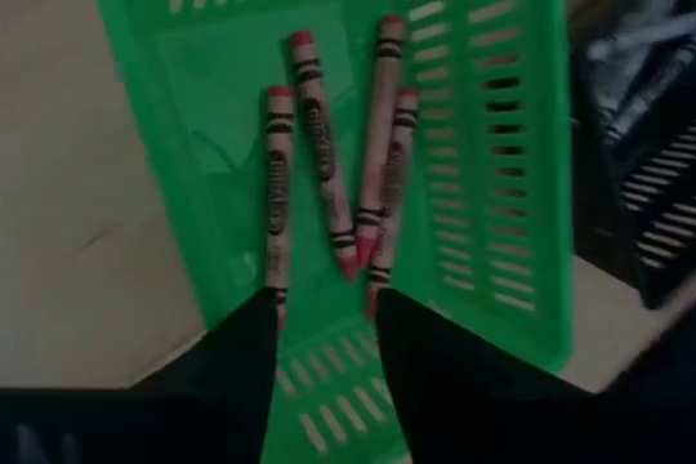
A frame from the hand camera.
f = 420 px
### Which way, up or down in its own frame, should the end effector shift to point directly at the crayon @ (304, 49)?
Go up.

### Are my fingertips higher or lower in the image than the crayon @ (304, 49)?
The fingertips are lower in the image.

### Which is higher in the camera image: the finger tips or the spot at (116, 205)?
The spot at (116, 205) is higher in the camera image.

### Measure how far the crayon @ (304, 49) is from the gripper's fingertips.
The crayon @ (304, 49) is 8.7 cm away.

